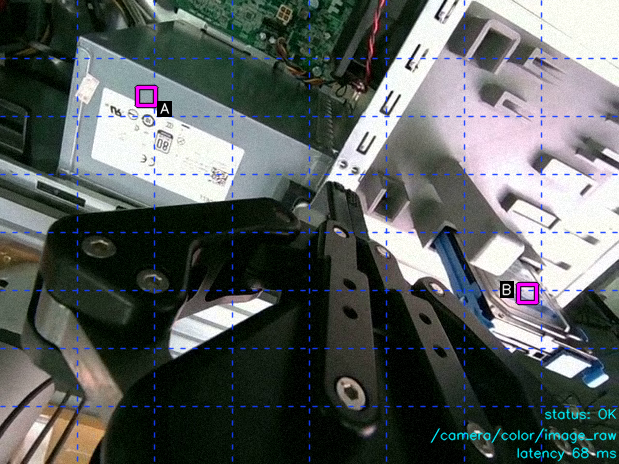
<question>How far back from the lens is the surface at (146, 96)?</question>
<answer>Approx. 7.7 inches</answer>
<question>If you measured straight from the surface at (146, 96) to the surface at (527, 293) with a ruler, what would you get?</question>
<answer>Approx. 12.7 inches</answer>
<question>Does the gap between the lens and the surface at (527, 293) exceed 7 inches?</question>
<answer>Yes</answer>
